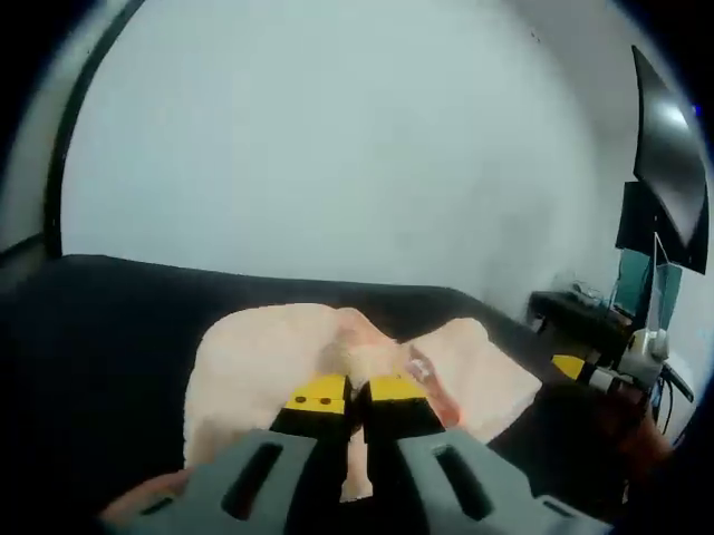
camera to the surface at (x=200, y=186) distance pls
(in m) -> 0.396 m
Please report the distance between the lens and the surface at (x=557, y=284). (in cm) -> 108.8 cm
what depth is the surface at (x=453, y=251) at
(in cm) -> 69.1 cm
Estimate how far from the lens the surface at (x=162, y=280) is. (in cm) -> 33.5 cm
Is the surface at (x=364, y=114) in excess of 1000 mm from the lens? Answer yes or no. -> no
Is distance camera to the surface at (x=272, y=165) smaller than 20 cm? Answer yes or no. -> no
